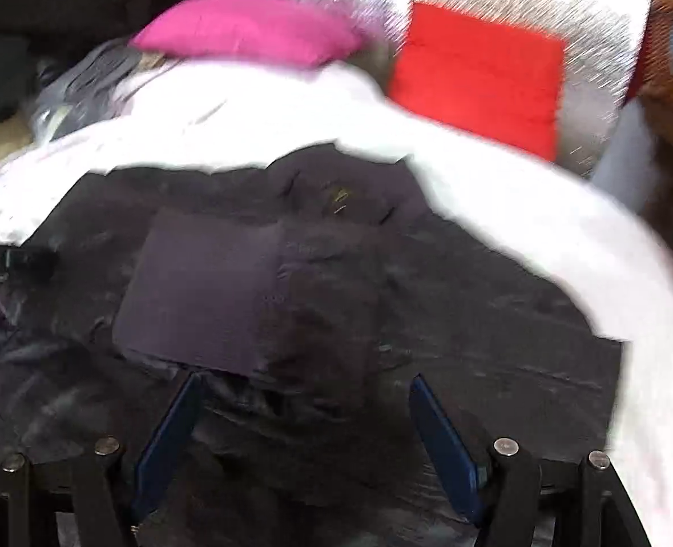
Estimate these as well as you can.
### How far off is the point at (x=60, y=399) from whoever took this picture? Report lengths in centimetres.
~14.4 centimetres

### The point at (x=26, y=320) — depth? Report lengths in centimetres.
~17.4 centimetres

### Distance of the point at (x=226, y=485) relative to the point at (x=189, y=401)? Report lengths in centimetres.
~7.2 centimetres

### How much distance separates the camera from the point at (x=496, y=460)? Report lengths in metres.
~0.068 metres

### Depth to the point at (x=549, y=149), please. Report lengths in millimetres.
~628 millimetres

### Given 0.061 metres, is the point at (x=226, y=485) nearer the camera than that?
No

